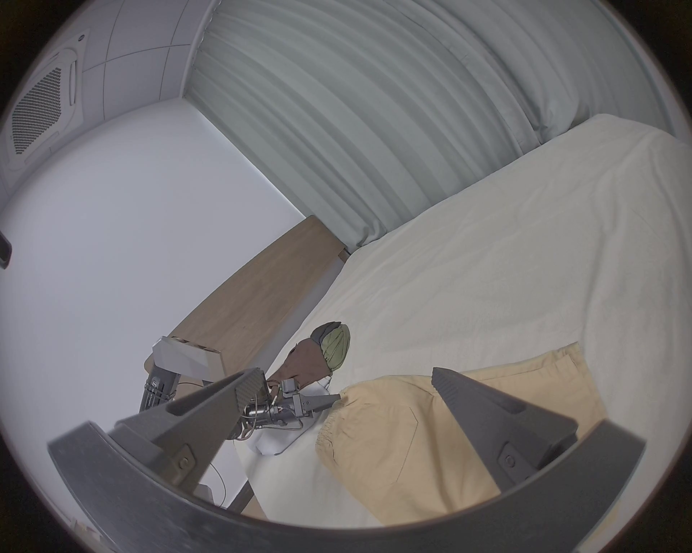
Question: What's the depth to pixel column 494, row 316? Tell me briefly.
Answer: I'd estimate 278 mm.

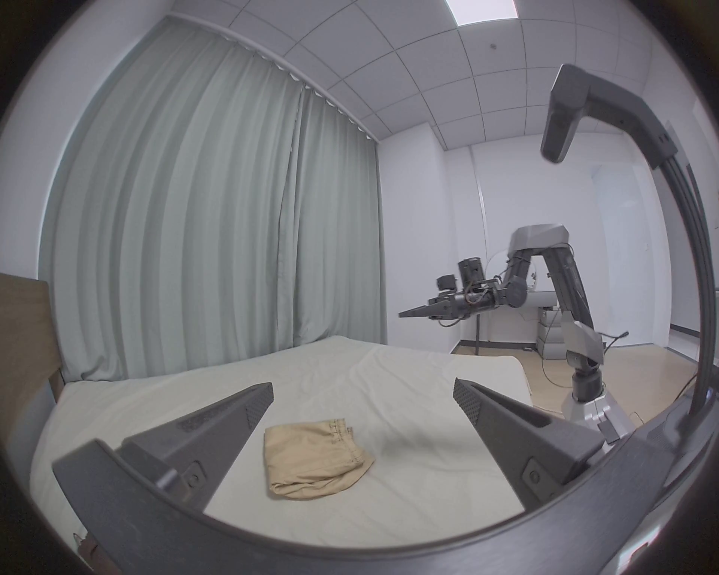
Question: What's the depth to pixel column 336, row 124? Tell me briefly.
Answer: I'd estimate 1778 mm.

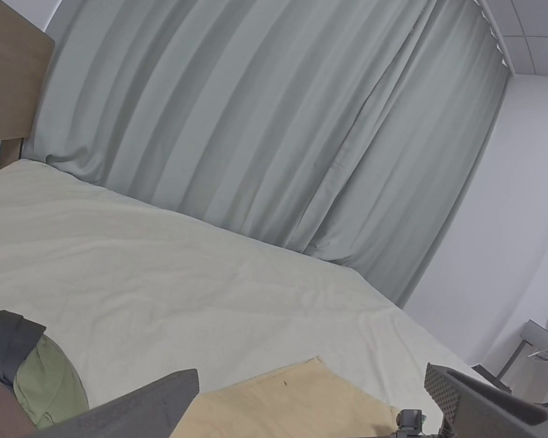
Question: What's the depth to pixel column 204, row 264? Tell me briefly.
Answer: I'd estimate 736 mm.

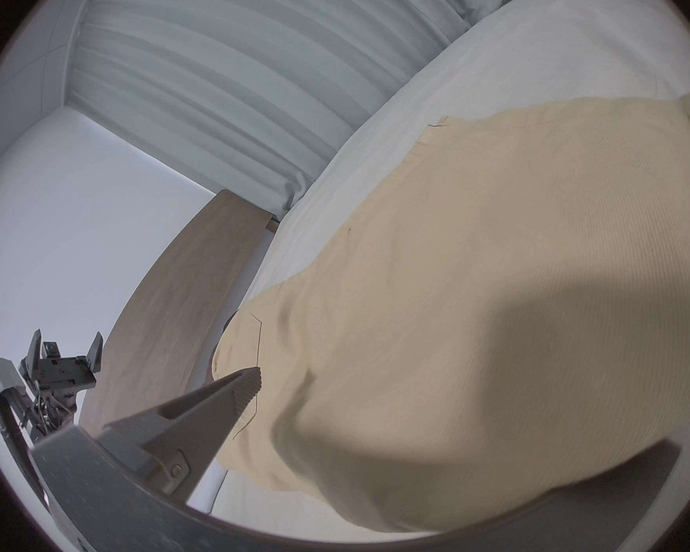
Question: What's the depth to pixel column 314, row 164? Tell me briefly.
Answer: I'd estimate 1044 mm.

